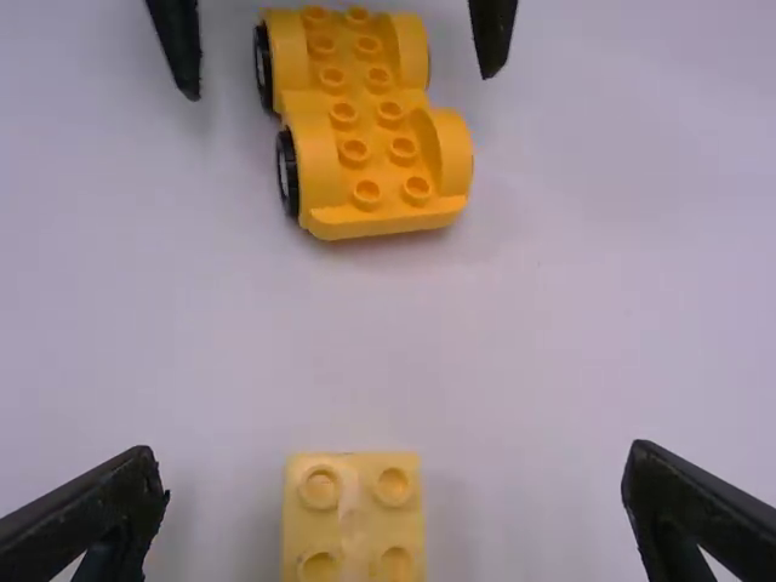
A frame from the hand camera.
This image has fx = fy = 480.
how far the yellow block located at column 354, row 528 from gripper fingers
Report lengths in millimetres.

Close to 21 millimetres.

